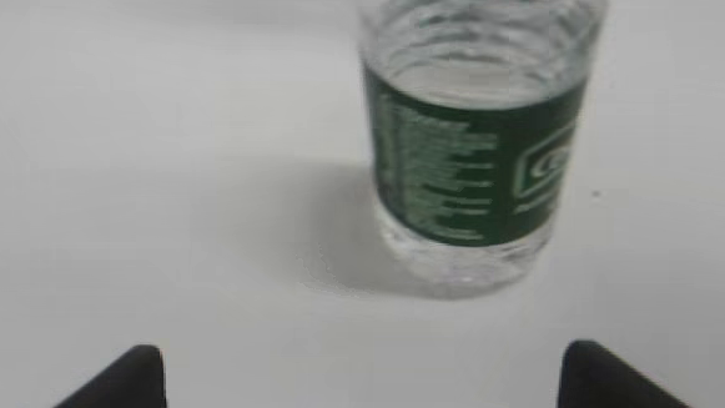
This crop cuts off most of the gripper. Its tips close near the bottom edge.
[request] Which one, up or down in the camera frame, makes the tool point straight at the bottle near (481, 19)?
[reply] up
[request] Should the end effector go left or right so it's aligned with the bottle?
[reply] right
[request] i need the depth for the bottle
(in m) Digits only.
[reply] 0.135
